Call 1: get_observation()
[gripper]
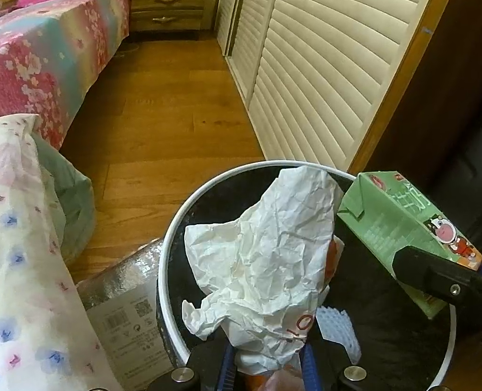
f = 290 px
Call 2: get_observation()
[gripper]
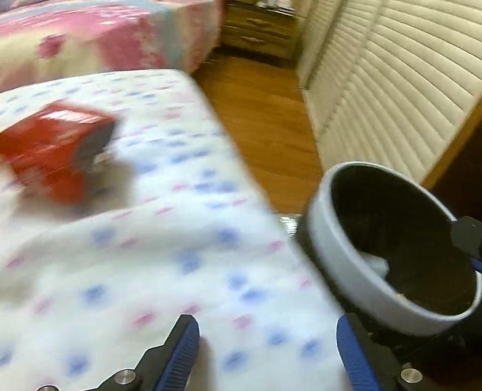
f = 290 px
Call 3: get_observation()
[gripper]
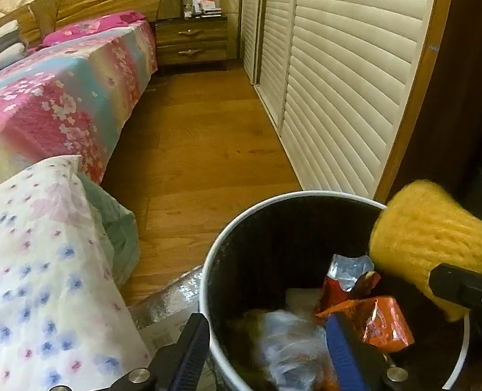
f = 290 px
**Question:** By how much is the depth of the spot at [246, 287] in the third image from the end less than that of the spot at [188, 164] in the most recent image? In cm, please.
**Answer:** 108.9

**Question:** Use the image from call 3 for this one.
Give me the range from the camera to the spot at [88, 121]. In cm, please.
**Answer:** 74.8

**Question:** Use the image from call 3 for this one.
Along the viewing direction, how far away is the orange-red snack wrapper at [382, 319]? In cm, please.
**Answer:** 23.5

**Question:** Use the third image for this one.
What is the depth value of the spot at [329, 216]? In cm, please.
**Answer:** 28.2

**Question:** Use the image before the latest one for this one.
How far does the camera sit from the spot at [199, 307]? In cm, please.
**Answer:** 13.3

